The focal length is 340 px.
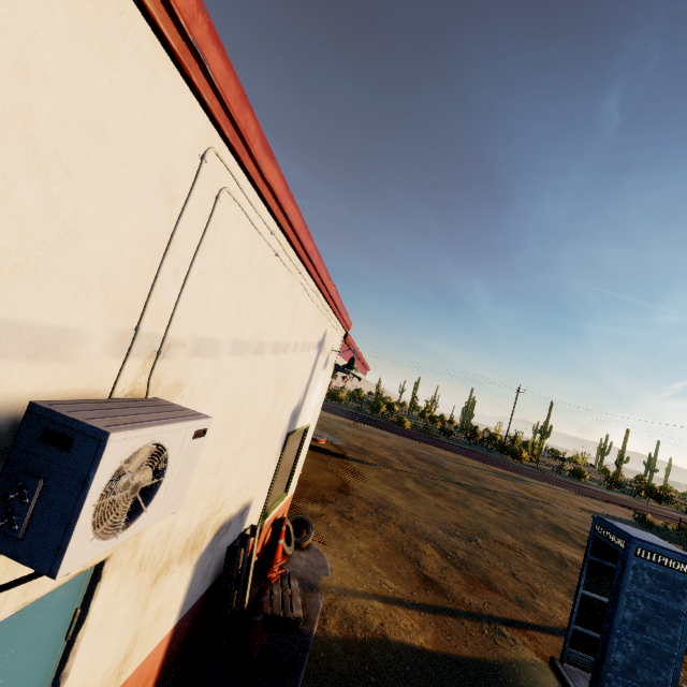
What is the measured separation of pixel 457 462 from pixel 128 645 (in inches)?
985

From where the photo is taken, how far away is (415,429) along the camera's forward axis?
39719mm

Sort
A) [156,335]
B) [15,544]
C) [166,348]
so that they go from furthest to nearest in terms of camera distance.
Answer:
[166,348]
[156,335]
[15,544]

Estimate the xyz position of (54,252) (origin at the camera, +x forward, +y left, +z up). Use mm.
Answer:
(1294, 1090, 342)

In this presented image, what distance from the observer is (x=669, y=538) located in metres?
20.4

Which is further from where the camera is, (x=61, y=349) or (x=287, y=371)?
(x=287, y=371)

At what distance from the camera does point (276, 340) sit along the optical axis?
391 centimetres

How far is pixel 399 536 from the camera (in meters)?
9.55

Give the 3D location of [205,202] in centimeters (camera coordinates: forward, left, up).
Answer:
(204, 82, 84)

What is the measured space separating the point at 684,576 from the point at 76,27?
334 inches

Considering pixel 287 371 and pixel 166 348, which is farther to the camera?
pixel 287 371

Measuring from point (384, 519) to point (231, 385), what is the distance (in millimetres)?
9155

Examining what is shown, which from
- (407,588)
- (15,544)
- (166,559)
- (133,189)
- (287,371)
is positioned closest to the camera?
(15,544)

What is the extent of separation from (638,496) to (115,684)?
50.4 meters

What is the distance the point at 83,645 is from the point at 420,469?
19.0 meters

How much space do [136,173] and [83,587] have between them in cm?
242

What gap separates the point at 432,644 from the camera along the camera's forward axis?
222 inches

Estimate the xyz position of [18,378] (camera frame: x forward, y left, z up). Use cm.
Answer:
(130, 123, -13)

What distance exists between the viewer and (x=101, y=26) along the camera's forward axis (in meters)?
1.22

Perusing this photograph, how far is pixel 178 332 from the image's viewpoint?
216 cm

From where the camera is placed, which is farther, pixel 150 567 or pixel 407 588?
pixel 407 588

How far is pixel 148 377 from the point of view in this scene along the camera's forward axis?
200 cm

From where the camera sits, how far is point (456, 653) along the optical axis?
5637mm
